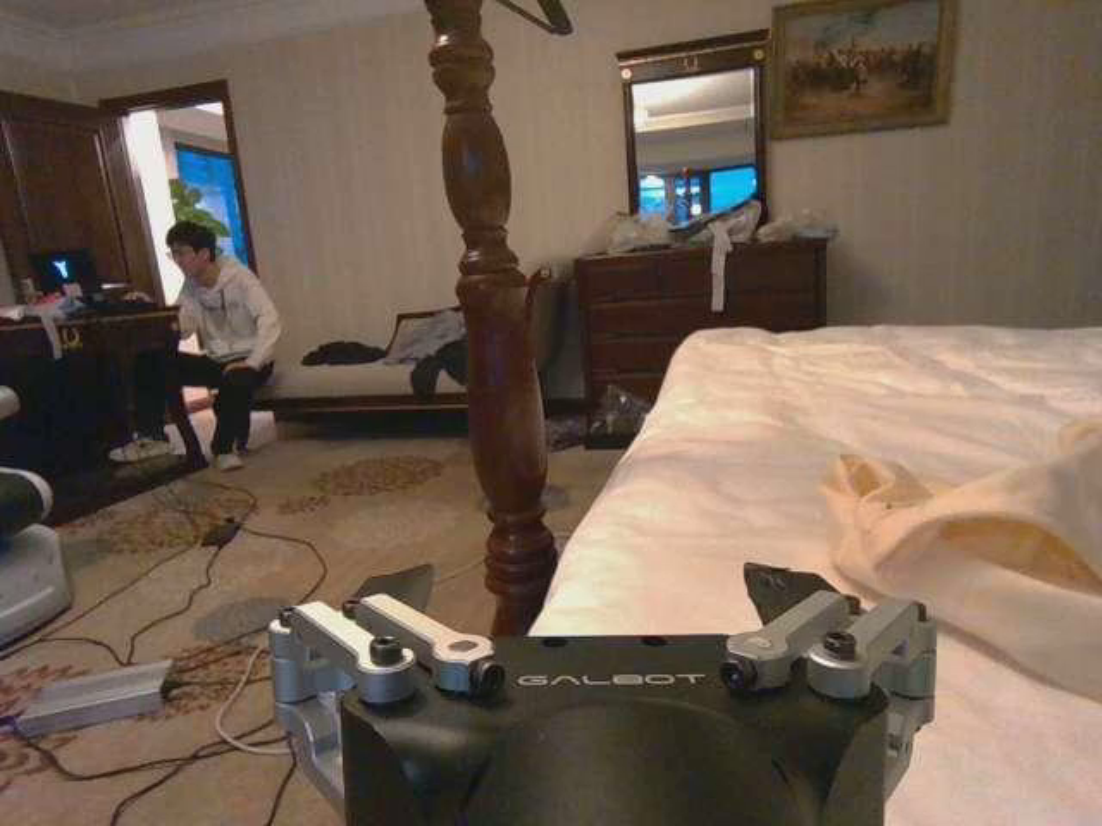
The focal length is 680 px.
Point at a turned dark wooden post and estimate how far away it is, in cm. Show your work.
Position in the image: (503, 386)
Opposite edges: (465, 318), (526, 311)
Size in the image = √((526 - 465)² + (318 - 311)²) = 61 px
True size ≈ 7.7 cm
Distance from the camera = focal length · true size / size in the image = 680 · 7.7 / 61 = 85.8 cm
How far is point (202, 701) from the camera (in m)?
1.437
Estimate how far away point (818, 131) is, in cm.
342.7
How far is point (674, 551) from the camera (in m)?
0.491
